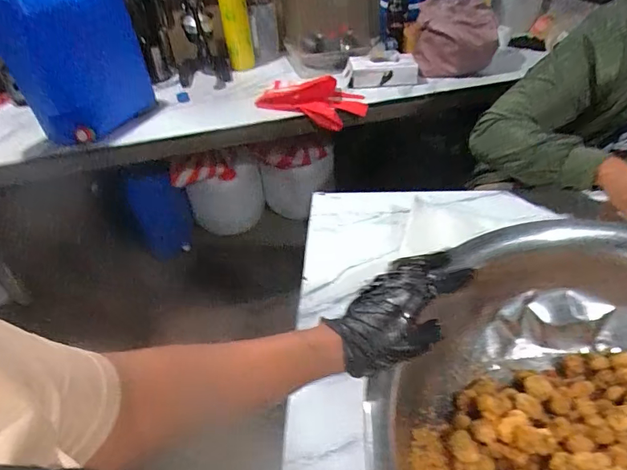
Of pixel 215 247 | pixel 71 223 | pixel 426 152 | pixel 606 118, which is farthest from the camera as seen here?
pixel 215 247

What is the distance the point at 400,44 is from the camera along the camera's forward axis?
1.645 m

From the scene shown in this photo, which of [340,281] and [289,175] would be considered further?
[289,175]

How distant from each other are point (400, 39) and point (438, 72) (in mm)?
263

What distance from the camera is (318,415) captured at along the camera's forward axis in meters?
0.560

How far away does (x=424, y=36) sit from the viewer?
143.2 cm

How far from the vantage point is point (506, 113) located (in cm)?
83.9

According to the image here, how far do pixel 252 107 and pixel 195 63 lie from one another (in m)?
0.403

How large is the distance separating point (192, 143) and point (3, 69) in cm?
72.2

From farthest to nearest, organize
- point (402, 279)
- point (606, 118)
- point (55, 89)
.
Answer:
point (55, 89) → point (606, 118) → point (402, 279)

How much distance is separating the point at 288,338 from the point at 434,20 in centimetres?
136.9

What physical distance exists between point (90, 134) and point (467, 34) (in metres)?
1.259

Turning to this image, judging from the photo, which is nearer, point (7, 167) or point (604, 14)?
point (604, 14)

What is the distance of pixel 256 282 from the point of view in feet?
7.165

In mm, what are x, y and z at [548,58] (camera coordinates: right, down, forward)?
(469, -351, 829)

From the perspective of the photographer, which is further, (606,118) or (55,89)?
(55,89)

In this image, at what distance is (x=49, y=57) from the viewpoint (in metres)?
1.096

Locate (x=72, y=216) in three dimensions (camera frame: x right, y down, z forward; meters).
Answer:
(-0.727, -0.057, 1.309)

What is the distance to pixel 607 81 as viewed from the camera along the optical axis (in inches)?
29.68

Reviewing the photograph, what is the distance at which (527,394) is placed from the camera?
527 millimetres

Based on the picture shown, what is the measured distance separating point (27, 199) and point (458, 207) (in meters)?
1.182

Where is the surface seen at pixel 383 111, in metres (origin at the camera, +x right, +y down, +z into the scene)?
(0.227, -0.398, 1.363)

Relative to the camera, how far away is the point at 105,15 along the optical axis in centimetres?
114.9
